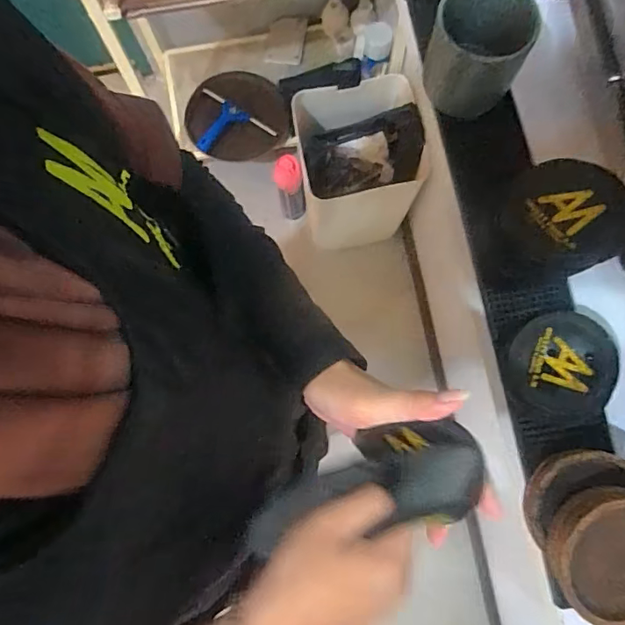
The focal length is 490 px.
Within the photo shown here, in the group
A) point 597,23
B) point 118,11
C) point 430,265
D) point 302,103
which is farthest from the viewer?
point 430,265

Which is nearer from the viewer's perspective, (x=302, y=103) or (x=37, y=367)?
(x=37, y=367)

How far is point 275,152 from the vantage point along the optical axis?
1.316m

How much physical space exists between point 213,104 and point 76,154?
121.8cm

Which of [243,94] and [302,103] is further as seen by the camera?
[243,94]

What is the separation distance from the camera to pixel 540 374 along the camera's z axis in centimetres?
42.0

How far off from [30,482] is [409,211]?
3.904 ft

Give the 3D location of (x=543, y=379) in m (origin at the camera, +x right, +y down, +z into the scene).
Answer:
(0.198, 0.057, 0.419)

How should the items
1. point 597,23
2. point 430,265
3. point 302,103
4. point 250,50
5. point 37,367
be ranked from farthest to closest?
1. point 250,50
2. point 430,265
3. point 302,103
4. point 597,23
5. point 37,367

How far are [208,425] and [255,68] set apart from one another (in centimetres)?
129.2

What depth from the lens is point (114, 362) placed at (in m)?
0.187

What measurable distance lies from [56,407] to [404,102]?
1082 millimetres

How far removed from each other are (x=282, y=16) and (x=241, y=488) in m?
1.323

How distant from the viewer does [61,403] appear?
17.1 centimetres

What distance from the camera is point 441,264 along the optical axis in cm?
123.6

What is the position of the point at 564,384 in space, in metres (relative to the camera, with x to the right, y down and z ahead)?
(0.215, 0.061, 0.416)

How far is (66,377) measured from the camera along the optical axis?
17.2cm

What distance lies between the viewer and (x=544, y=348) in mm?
421

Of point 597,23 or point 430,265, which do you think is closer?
point 597,23

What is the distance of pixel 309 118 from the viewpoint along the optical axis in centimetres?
117.1

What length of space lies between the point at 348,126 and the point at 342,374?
0.998 metres

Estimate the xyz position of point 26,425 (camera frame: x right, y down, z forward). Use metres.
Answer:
(-0.095, 0.037, 0.163)

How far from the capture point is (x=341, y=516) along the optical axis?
0.275 m
